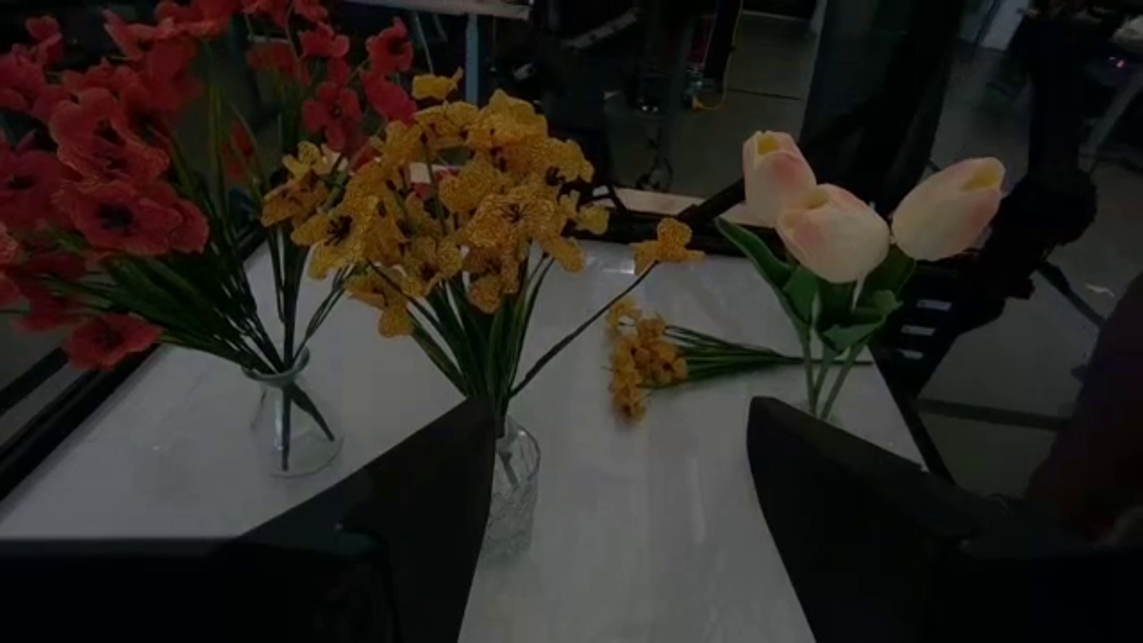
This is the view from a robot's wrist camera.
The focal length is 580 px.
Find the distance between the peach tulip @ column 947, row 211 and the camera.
22.1 cm

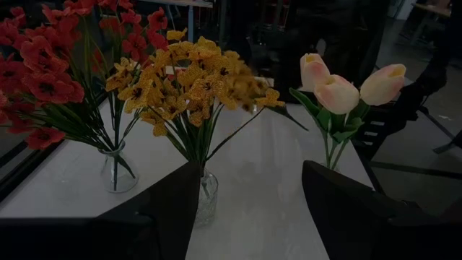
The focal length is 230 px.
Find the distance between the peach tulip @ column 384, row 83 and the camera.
21.9 cm

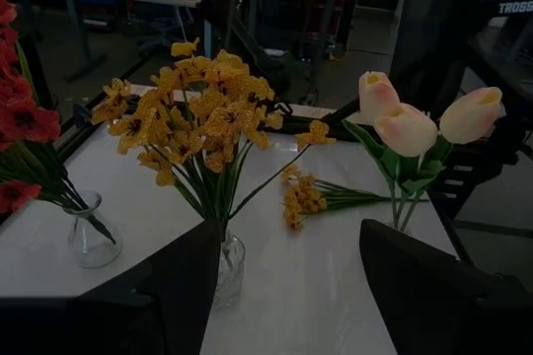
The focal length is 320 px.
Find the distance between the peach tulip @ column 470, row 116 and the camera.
22.1 cm

